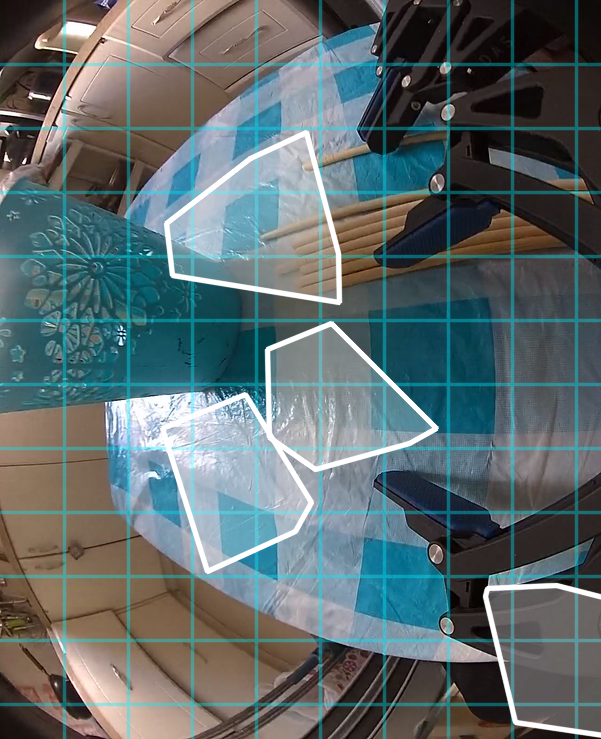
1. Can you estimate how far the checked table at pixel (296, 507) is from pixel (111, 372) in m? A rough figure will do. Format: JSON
{"value_m": 0.12}
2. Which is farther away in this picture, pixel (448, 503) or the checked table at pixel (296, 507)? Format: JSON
{"value": "checked table at pixel (296, 507)"}
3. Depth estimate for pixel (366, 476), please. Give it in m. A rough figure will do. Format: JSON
{"value_m": 0.13}
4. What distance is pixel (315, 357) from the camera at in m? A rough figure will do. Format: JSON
{"value_m": 0.15}
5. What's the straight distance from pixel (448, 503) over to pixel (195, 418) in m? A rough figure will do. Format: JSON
{"value_m": 0.18}
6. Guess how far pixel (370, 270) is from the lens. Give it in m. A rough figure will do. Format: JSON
{"value_m": 0.13}
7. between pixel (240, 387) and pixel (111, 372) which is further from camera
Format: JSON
{"value": "pixel (240, 387)"}
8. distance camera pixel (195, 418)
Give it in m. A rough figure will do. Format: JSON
{"value_m": 0.20}
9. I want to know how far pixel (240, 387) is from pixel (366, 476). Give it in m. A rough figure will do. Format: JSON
{"value_m": 0.09}
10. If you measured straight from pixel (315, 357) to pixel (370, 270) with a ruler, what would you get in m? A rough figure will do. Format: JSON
{"value_m": 0.05}
